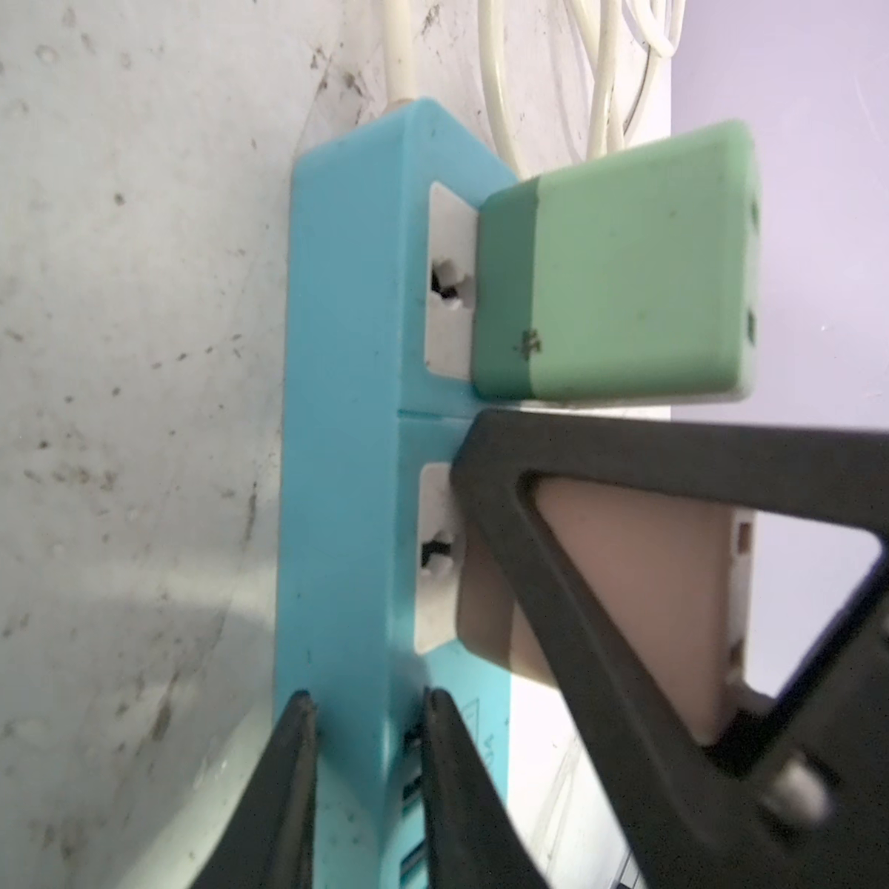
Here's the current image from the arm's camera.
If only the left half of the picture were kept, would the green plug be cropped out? yes
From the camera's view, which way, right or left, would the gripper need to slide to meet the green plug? right
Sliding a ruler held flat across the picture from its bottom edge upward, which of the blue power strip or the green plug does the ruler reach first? the blue power strip
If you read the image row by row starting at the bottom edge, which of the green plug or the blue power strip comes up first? the blue power strip
